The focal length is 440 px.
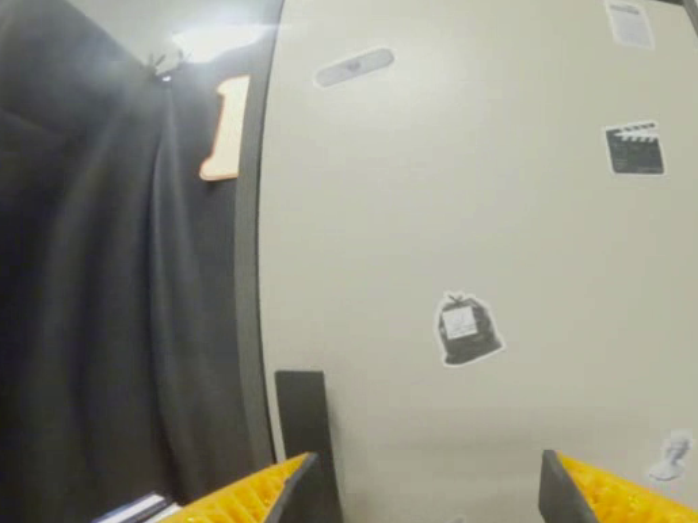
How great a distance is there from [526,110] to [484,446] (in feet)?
0.803

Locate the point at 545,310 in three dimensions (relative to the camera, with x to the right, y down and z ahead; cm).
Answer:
(11.4, 3.3, 24.0)

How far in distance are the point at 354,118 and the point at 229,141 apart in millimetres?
742

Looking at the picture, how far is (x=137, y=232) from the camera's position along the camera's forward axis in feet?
3.110

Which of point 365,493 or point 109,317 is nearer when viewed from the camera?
point 365,493

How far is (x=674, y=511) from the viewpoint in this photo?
7.2 centimetres

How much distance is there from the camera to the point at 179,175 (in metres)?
0.980

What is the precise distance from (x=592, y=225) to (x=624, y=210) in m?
0.025

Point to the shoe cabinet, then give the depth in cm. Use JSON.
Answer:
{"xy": [500, 225], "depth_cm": 24.9}

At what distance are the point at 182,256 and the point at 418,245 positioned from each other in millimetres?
798

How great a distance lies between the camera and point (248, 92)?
0.292m

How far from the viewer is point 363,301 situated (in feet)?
0.858

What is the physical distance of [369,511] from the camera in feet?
0.821

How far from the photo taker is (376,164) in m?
0.267

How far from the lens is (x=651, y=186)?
230 mm

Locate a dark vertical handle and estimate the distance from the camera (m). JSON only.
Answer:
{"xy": [308, 442], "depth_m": 0.243}

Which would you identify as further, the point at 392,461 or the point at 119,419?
the point at 119,419

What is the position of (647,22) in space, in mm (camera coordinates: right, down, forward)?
(212, -220, 236)
